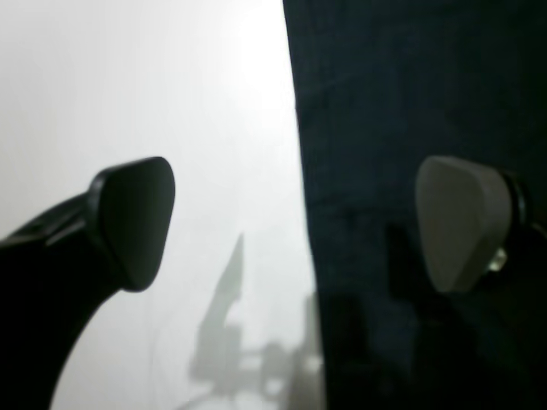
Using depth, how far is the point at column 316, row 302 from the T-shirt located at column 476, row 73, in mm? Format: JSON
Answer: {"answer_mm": 191}
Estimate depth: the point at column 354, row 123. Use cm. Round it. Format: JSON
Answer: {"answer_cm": 21}
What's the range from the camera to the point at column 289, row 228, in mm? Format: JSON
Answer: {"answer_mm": 215}
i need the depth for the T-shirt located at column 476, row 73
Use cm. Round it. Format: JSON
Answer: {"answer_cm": 20}
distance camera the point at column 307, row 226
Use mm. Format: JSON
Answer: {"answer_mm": 211}
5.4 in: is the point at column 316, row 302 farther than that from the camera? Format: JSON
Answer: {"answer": true}
